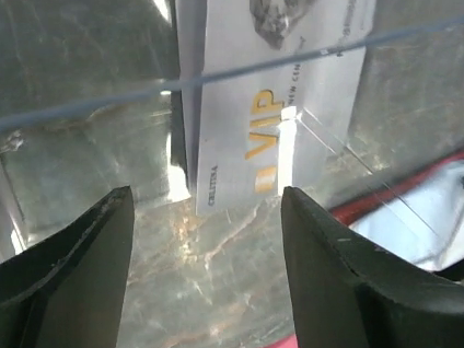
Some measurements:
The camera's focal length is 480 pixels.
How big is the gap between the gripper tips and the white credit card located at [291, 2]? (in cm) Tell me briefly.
6.4 cm from the fingertips.
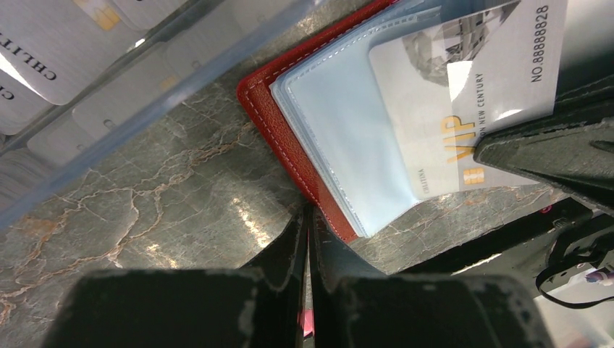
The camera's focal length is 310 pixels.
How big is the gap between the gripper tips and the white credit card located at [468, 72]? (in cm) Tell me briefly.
8.8 cm from the fingertips.
